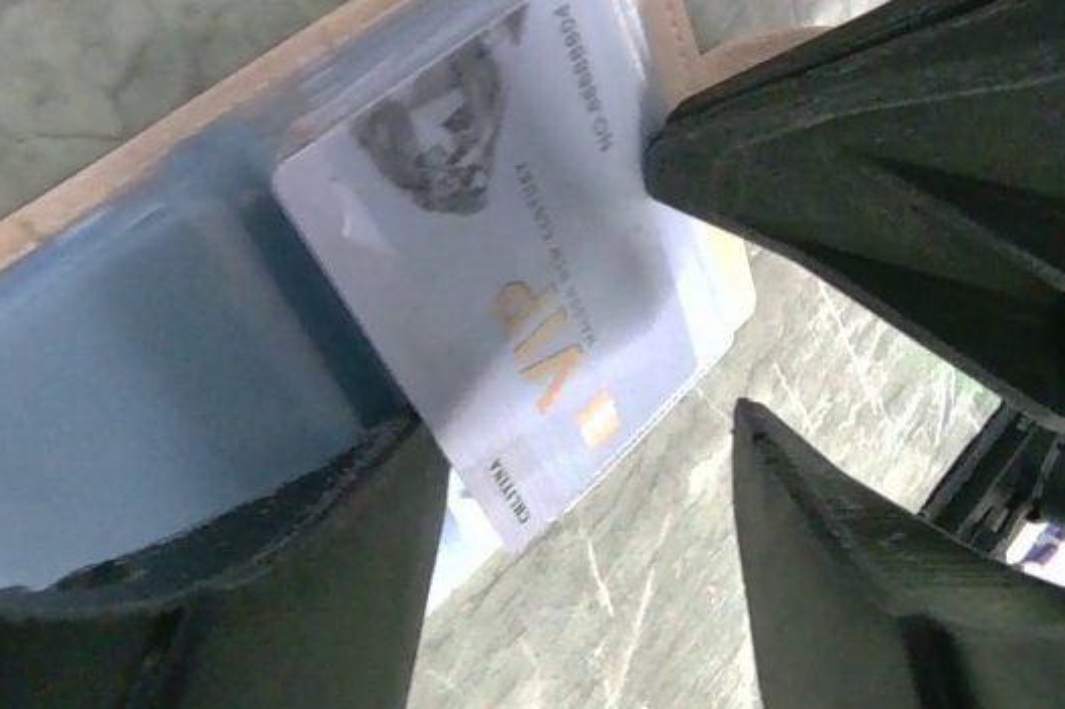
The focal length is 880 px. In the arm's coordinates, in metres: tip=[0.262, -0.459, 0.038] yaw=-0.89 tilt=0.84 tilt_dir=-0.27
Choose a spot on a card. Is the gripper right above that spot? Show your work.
Card: at (534, 291)
Spot straight below the gripper: (557, 395)
Gap right in the image ≈ -0.004 m
Gap up in the image ≈ 0.022 m
Image right, in the arm's axes = (cos(yaw), sin(yaw)) = (cos(-0.89), sin(-0.89)) = (0.629, -0.777)
Image up, in the arm's axes = (-sin(yaw), cos(yaw)) = (0.777, 0.629)
Move = gap right × image right + gap up × image up = -0.004 × (0.629, -0.777) + 0.022 × (0.777, 0.629) = (0.015, 0.017) m
Goal = tip + move = (0.262, -0.459) + (0.015, 0.017) = (0.277, -0.442) m
Length of the move = √(0.015² + 0.017²) = 0.023 m
Lined up (within 0.02 m)? 0.023 ≥ 0.02, so no
